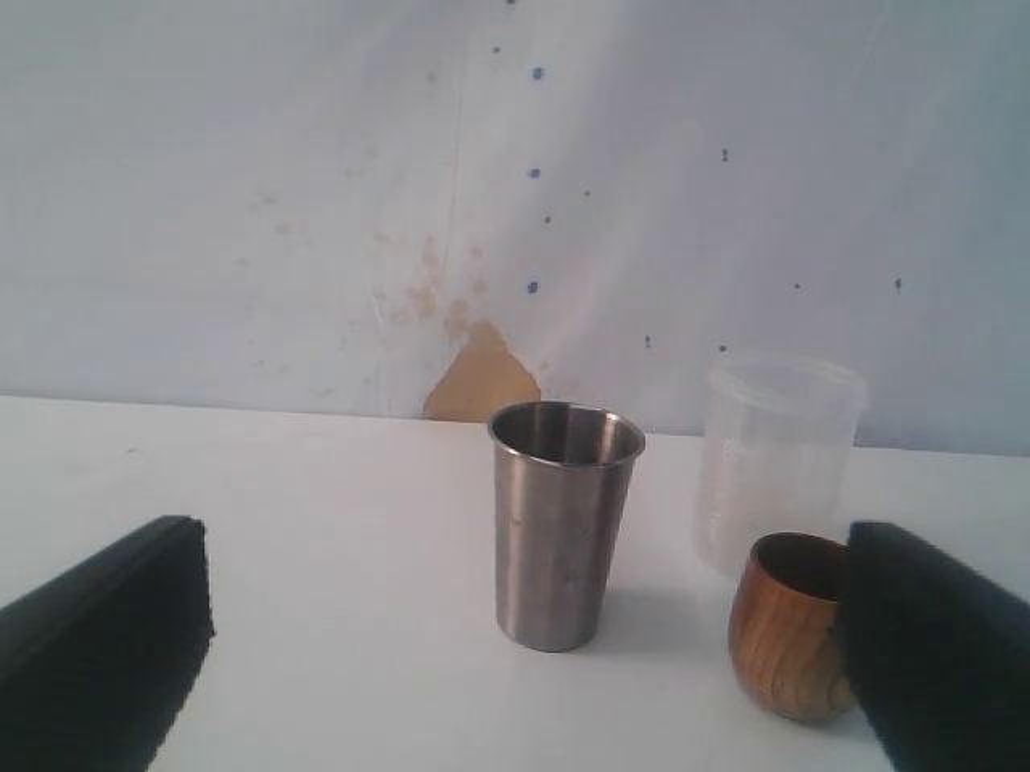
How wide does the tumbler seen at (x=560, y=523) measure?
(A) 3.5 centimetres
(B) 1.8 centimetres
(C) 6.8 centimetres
C
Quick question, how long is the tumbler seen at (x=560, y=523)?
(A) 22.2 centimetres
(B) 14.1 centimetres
B
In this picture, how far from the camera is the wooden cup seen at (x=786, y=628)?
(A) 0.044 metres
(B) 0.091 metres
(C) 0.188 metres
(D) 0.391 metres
D
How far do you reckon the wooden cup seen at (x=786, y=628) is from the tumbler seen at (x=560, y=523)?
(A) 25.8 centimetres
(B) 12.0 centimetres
B
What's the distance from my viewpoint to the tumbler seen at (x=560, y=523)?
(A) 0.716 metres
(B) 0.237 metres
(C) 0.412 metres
C
